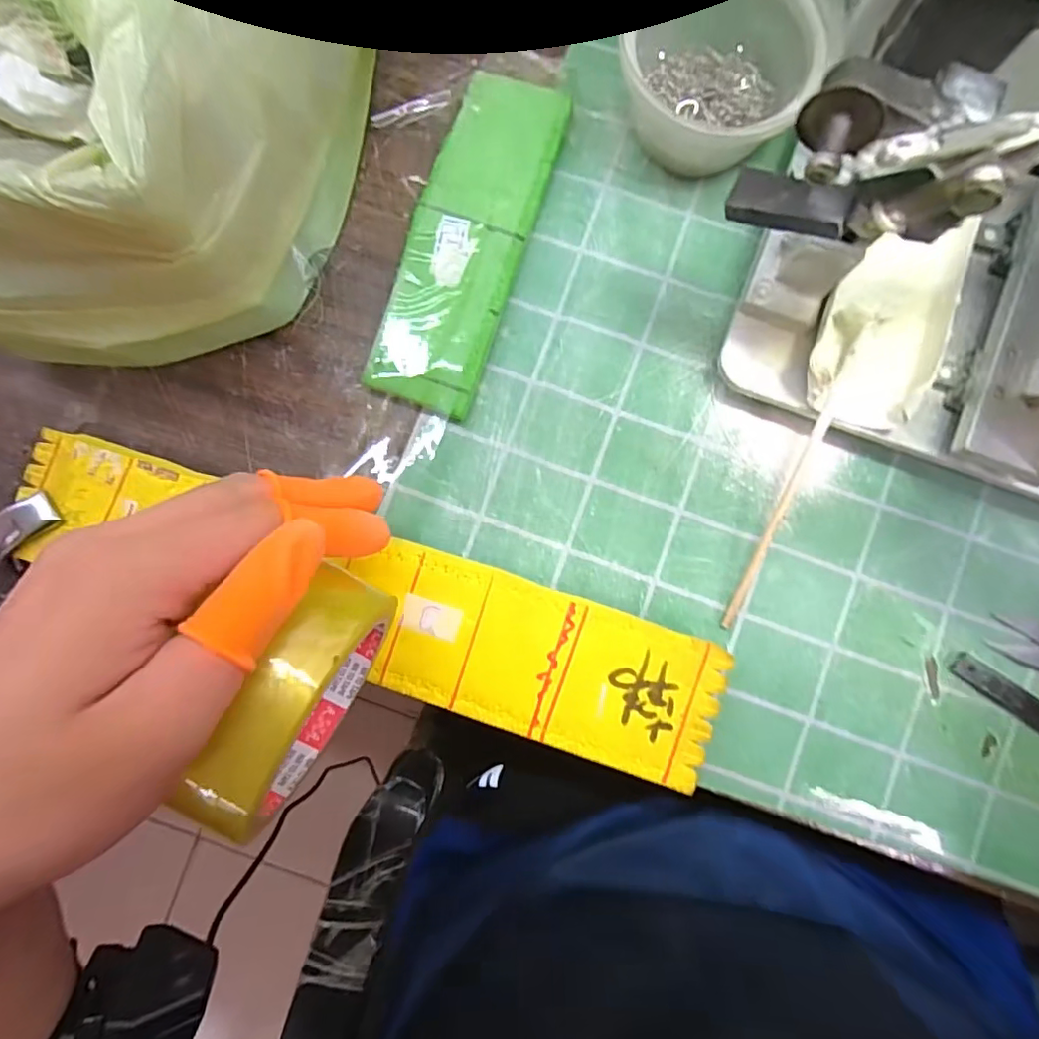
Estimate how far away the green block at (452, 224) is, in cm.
29.2
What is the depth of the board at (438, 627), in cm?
27.5
